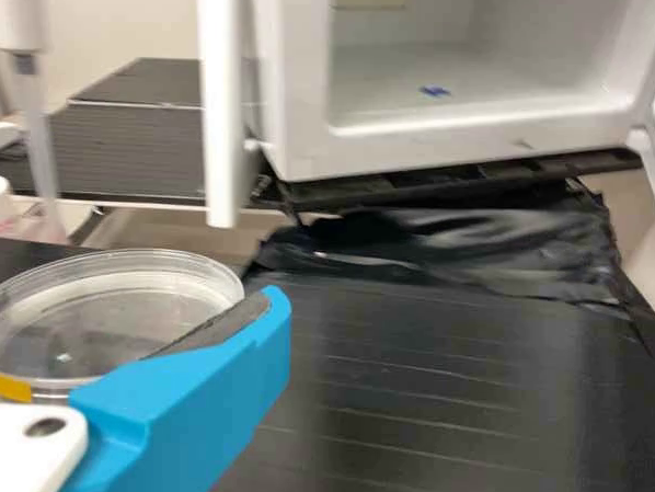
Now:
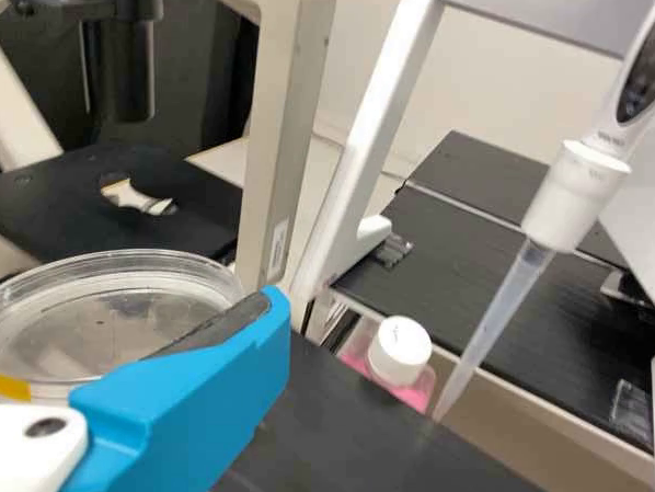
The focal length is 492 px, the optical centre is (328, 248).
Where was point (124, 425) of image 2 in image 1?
on the gripper
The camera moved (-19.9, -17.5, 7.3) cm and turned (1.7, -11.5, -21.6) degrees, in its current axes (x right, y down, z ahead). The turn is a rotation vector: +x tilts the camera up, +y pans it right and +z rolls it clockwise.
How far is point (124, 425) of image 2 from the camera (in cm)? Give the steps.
Same point in image 1: it moves with the camera, so can't triangulate
Depth by eye ≈ 6.6 cm
